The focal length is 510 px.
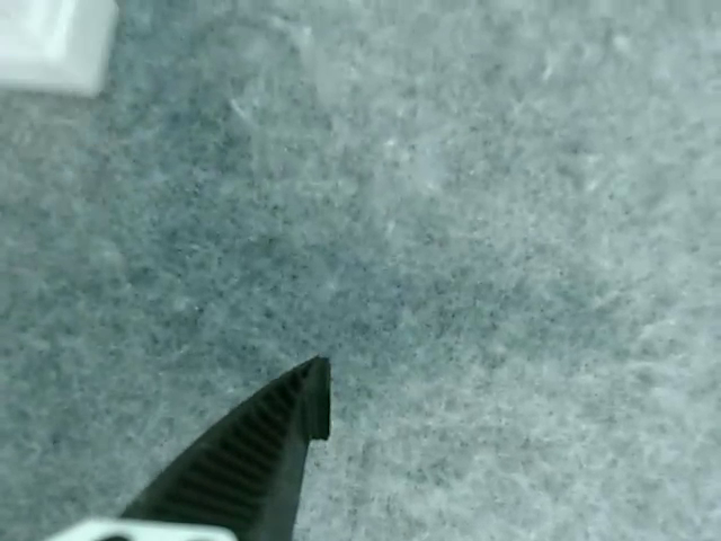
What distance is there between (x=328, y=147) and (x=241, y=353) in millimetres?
62

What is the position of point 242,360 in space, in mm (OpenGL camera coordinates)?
(-36, -24, -140)

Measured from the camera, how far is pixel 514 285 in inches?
5.56

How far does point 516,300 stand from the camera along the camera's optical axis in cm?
14.1

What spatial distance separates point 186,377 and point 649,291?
0.13 meters

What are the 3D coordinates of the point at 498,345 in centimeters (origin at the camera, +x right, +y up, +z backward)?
(3.5, -2.0, -14.0)

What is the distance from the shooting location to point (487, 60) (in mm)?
146

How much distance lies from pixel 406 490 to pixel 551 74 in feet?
0.41

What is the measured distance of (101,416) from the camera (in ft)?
0.46

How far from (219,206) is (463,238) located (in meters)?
0.07

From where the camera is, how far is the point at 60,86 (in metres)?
0.14

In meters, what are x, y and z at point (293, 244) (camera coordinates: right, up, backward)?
(-0.022, 0.008, -0.142)

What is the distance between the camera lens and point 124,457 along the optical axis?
0.14 m

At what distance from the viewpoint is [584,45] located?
14.7 centimetres

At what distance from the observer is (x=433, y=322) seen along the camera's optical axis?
14.1 cm

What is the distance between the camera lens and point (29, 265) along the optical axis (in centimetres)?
14.1

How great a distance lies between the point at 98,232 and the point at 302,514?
95mm

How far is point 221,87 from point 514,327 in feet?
0.35
